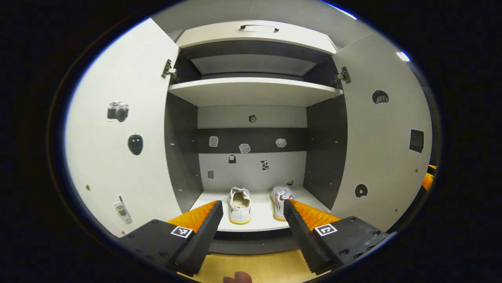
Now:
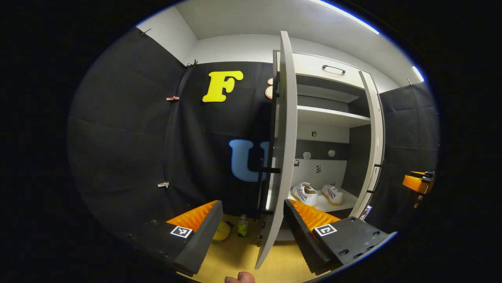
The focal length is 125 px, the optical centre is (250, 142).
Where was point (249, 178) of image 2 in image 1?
hidden
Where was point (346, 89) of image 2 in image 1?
[290, 52]
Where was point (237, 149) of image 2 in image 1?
hidden
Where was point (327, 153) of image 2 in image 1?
[275, 143]
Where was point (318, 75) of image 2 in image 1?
[235, 36]
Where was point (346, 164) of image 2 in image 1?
[306, 156]
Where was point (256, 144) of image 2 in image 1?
hidden
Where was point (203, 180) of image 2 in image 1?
hidden
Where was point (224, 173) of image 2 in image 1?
hidden
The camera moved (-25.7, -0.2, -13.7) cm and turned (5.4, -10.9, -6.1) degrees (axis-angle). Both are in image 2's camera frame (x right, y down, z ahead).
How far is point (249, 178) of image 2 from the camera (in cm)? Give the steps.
Match in image 1: hidden, so can't triangulate
Estimated depth ~ 82.4 cm
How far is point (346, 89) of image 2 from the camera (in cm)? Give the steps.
Match in image 1: (290, 52)
Lens distortion: too large to triangulate
Estimated depth ~ 43.7 cm
